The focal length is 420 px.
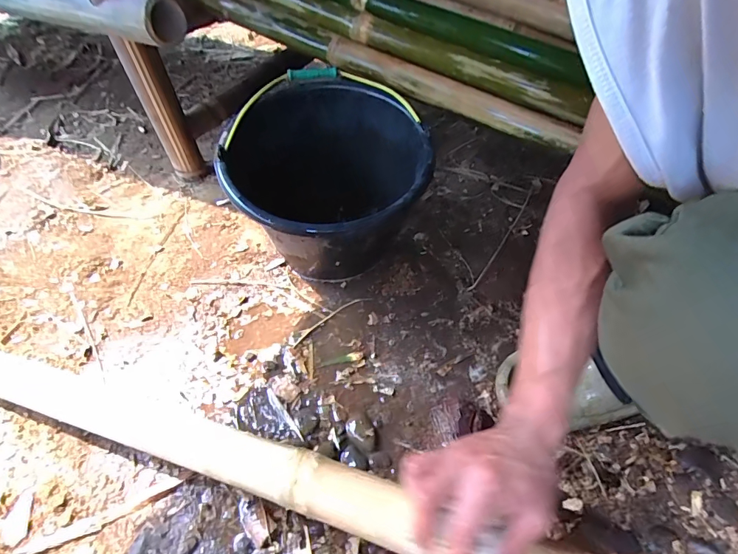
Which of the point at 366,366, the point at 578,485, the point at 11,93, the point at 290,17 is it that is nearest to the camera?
the point at 578,485

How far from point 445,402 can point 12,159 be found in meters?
1.01

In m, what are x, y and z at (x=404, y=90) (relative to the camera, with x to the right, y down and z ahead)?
(0.053, -0.275, 0.617)

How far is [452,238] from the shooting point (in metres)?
0.70

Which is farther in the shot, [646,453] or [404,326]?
[404,326]

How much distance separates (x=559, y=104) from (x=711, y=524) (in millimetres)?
510

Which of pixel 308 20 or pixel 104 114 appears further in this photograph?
pixel 104 114

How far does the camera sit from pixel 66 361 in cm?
57.8

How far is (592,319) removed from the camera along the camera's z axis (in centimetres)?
36.3

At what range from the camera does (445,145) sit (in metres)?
0.89

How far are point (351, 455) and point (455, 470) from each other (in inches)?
7.21

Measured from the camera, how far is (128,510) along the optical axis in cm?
45.4

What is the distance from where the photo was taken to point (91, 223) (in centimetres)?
75.1

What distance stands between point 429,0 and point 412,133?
209mm

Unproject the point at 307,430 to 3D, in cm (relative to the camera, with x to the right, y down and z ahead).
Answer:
(-7.4, 18.4, 50.1)

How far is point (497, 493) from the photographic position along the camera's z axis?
31.1 cm

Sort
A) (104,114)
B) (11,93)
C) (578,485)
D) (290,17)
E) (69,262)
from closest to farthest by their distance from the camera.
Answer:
1. (578,485)
2. (290,17)
3. (69,262)
4. (104,114)
5. (11,93)

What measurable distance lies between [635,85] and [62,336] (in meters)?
0.73

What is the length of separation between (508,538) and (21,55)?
1.64 metres

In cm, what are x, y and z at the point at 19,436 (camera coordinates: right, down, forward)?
(-43.1, 19.6, 51.5)

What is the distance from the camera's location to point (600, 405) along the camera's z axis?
1.539 feet

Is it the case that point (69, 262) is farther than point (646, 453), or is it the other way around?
point (69, 262)

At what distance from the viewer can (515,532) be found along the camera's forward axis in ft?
1.03
